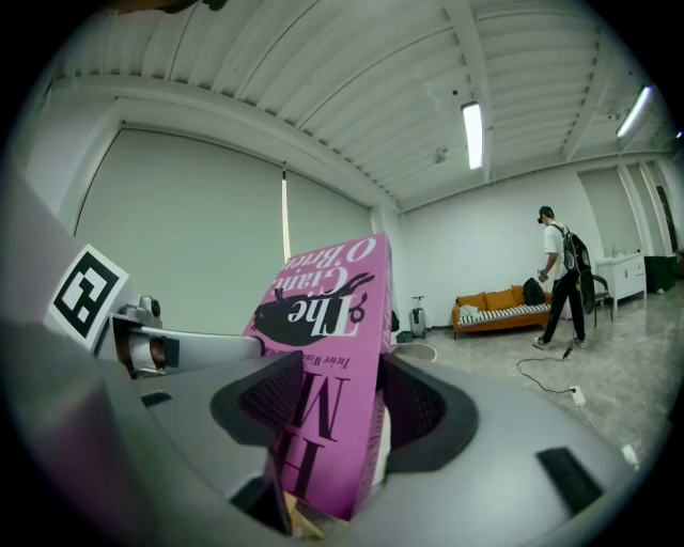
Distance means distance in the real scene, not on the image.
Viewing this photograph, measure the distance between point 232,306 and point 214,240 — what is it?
50.6 cm

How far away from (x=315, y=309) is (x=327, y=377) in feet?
0.171

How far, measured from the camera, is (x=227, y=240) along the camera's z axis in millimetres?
1065

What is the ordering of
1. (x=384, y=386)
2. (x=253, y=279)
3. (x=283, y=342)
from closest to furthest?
(x=384, y=386) → (x=283, y=342) → (x=253, y=279)

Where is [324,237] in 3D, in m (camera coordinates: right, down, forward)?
(-0.232, -0.438, 1.885)

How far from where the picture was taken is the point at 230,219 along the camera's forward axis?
1098mm

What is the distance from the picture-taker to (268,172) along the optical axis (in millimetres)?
1415

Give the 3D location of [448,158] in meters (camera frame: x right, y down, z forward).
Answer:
(1.689, -1.868, 1.976)

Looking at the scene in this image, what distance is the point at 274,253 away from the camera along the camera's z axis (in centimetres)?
136.5

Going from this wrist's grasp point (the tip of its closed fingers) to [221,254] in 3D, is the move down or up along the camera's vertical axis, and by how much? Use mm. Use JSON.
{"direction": "up", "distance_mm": 197}

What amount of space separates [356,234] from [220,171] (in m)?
1.898

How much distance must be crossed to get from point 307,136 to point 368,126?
726 millimetres

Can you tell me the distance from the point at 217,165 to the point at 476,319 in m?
3.762

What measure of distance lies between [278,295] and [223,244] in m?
1.253

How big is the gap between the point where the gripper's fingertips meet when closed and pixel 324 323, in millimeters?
20

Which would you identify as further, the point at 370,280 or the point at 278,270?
the point at 278,270

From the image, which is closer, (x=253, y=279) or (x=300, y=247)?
(x=253, y=279)

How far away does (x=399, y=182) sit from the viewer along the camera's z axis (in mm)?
2655

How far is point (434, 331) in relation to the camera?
2.971 m

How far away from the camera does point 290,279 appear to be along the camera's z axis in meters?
0.160

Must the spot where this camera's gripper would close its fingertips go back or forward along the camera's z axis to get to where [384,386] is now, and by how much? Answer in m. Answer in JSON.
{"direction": "back", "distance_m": 0.018}

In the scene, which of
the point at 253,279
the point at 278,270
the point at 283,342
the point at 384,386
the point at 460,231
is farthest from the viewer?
the point at 460,231

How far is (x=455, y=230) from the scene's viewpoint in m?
2.772

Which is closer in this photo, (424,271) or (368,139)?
(368,139)

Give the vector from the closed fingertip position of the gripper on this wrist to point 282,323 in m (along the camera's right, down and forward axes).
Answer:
(-0.047, -0.010, 0.026)

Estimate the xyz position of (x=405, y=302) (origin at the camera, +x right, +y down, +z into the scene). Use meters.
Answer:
(1.161, 0.541, 2.865)

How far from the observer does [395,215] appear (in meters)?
3.394
